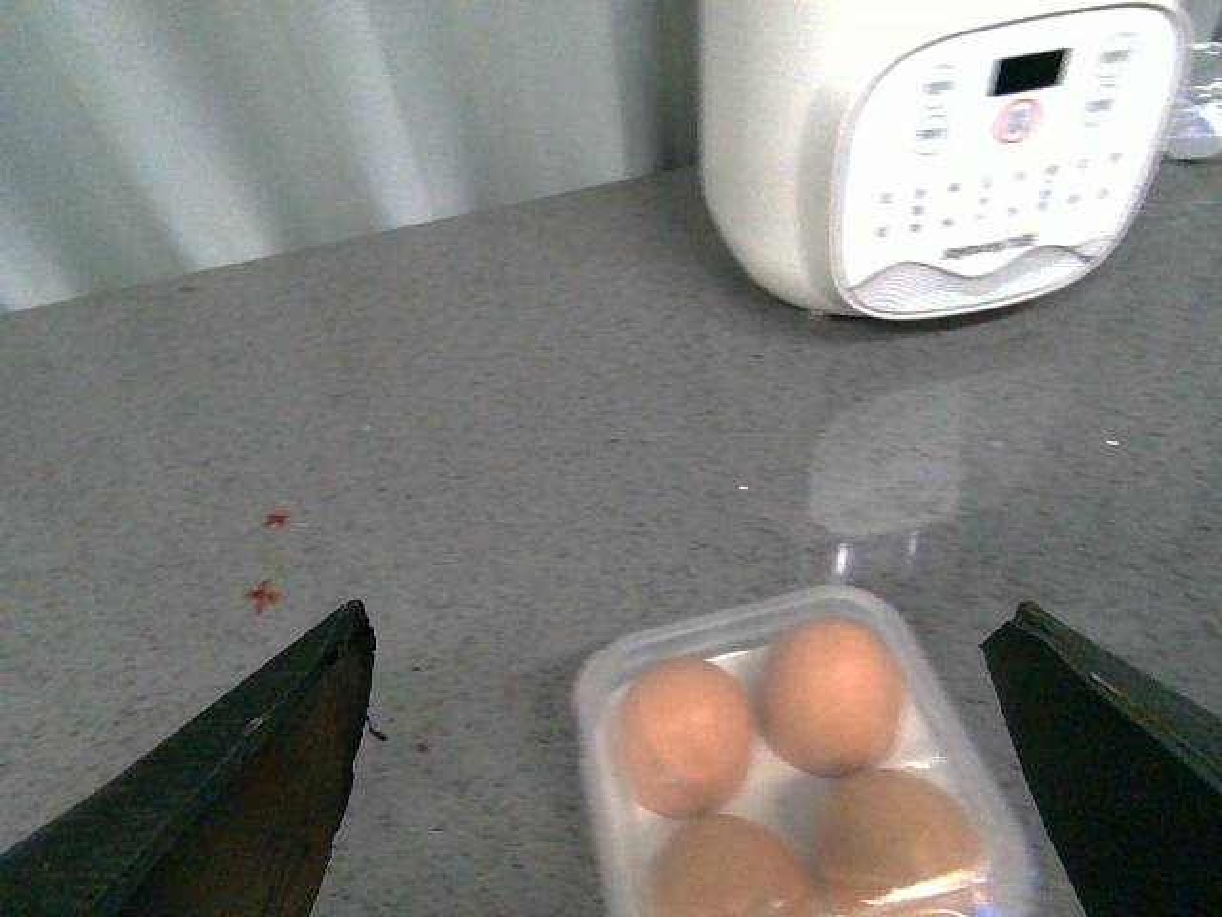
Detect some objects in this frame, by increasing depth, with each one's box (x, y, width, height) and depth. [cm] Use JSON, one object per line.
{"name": "brown egg", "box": [653, 814, 160, 103], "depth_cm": 17.4}
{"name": "brown egg", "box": [813, 770, 170, 145], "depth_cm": 17.7}
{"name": "brown egg", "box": [619, 657, 137, 161], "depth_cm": 19.9}
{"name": "brown egg", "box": [760, 619, 145, 157], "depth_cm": 20.2}
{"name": "clear plastic container", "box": [573, 586, 460, 331], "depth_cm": 20.3}
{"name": "white rice cooker", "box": [699, 0, 492, 319], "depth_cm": 31.6}

